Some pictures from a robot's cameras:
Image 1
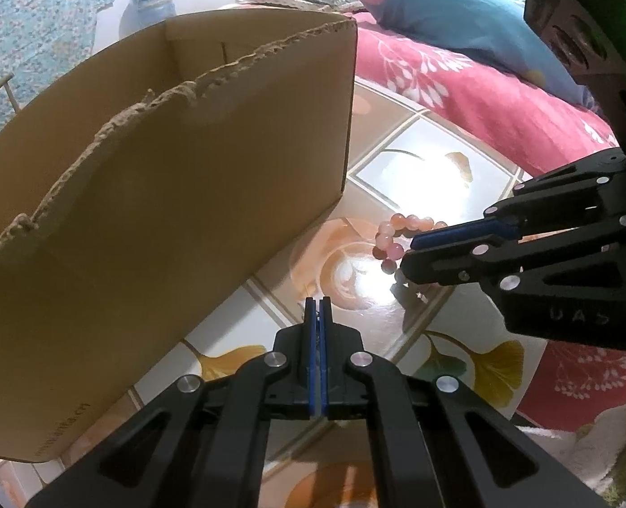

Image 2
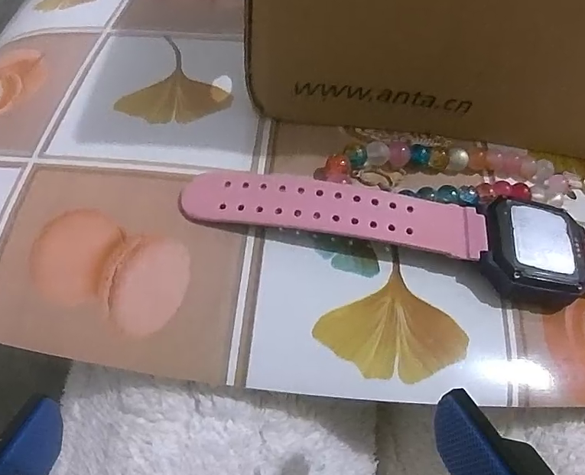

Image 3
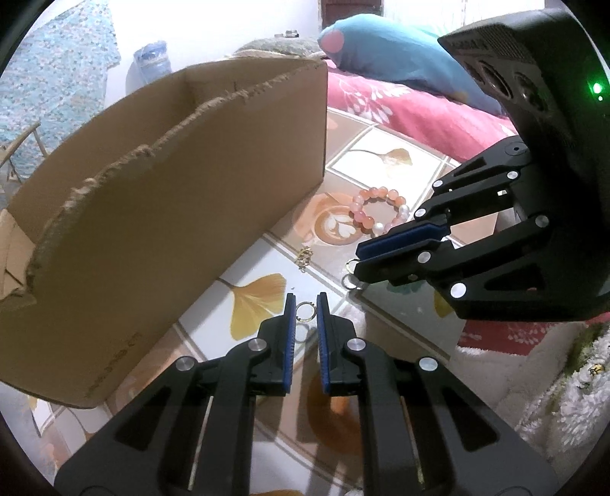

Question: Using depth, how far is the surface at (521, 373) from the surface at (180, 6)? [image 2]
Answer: Approx. 266 mm.

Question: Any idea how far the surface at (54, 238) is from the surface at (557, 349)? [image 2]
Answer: Approx. 203 mm.

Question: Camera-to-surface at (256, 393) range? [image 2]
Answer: Approx. 160 mm.

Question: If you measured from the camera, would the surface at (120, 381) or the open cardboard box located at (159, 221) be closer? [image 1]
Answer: The open cardboard box located at (159, 221).

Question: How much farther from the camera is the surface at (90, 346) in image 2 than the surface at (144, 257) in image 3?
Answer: 44 mm.

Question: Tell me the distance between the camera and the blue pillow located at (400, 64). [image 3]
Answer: Approx. 358 mm.

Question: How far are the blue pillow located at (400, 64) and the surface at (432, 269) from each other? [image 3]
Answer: Approx. 485 mm.

